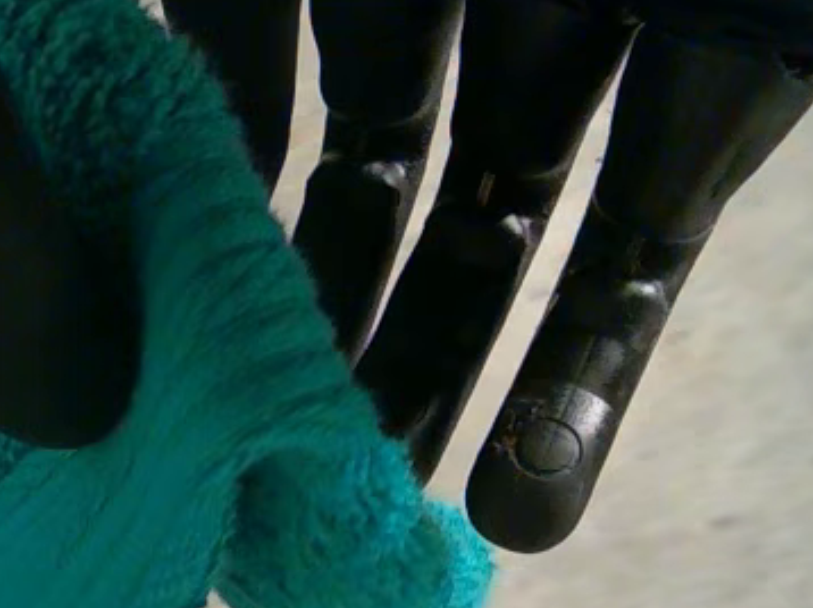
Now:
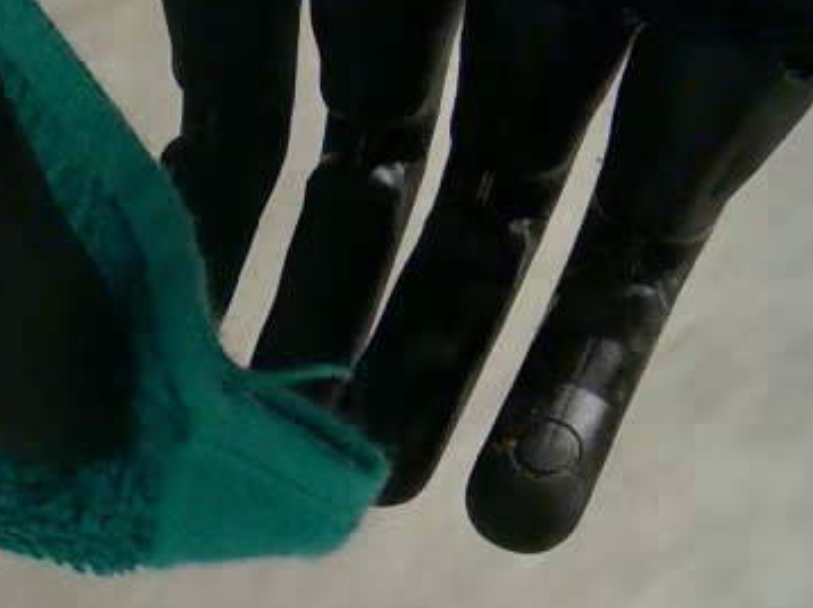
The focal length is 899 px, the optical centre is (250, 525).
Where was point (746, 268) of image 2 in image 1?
[763, 476]
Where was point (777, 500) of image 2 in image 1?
out of view
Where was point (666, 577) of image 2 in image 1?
out of view
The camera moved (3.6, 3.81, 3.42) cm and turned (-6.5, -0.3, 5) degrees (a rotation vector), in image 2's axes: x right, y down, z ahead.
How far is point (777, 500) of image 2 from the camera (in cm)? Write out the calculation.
Same point in image 1: out of view, so can't triangulate
Estimated depth ≈ 65.2 cm
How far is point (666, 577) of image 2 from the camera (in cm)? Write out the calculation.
Same point in image 1: out of view, so can't triangulate
Estimated depth ≈ 62.4 cm
